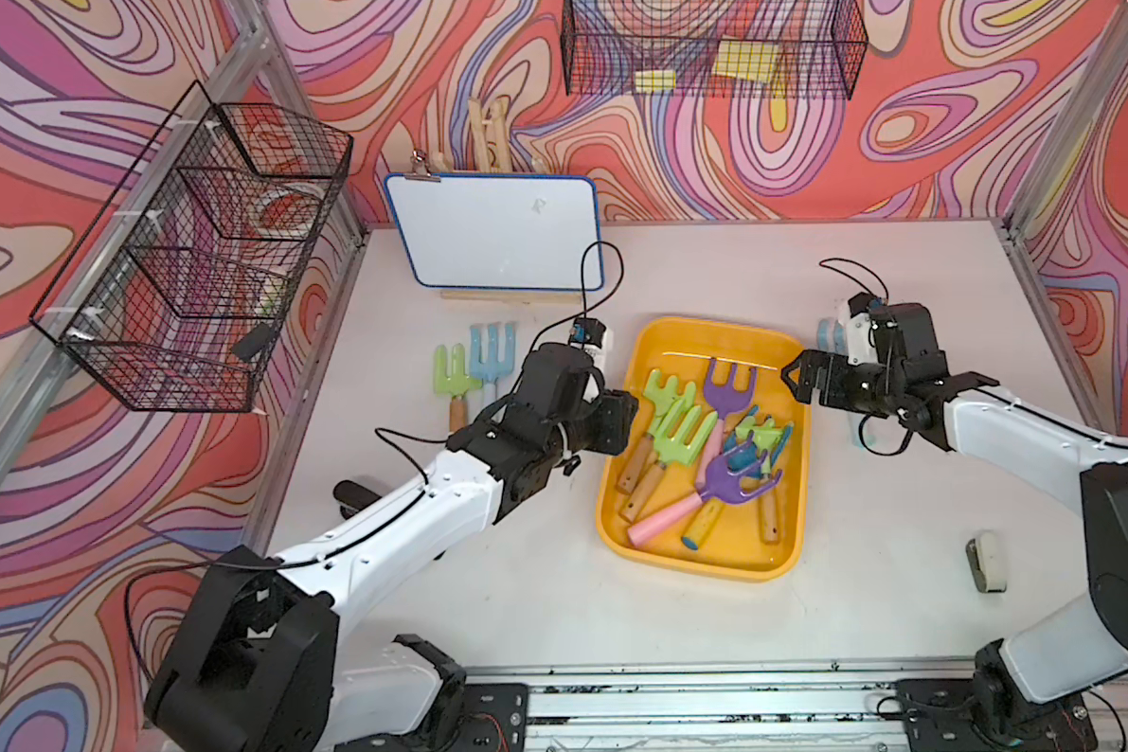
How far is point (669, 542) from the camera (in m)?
0.88
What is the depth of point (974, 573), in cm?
84.5
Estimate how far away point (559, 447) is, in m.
0.68
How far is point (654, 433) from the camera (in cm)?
95.7
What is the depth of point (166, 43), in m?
0.80
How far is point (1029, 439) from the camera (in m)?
0.57
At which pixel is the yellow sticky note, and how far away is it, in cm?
(746, 60), 91.2 cm
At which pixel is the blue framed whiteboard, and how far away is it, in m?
(534, 219), 0.985 m
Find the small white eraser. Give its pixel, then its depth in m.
(987, 557), 0.827 m
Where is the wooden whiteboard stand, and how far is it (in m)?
(446, 294), 1.096 m
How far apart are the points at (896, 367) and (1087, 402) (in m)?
0.52
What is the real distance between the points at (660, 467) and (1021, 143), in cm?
79.9
